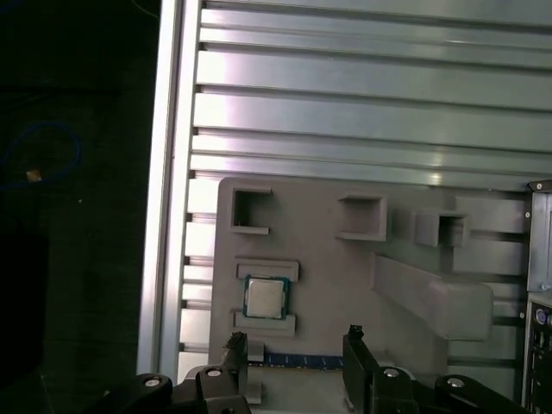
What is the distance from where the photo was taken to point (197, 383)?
0.353ft

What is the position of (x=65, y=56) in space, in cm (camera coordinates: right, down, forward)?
(-72.4, -53.6, 116.5)

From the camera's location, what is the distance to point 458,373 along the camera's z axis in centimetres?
31.9

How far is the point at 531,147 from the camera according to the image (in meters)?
0.322

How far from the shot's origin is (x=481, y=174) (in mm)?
321

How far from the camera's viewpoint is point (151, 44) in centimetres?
116.2

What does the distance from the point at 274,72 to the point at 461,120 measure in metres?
0.182

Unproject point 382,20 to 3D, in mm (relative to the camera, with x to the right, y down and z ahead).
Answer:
(102, -182, 321)

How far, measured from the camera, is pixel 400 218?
314mm

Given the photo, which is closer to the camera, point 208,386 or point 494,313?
point 208,386

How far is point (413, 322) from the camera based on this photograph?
31.3 centimetres

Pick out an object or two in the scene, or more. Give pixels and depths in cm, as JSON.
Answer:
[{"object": "grey holder", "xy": [345, 284], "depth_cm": 31.1}]

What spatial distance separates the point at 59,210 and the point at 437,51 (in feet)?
4.058

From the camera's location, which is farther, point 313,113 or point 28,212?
point 28,212

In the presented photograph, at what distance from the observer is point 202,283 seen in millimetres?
317

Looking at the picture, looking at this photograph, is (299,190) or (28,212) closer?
(299,190)

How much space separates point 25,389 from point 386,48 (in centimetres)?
149.0

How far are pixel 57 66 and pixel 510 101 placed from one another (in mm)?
1348
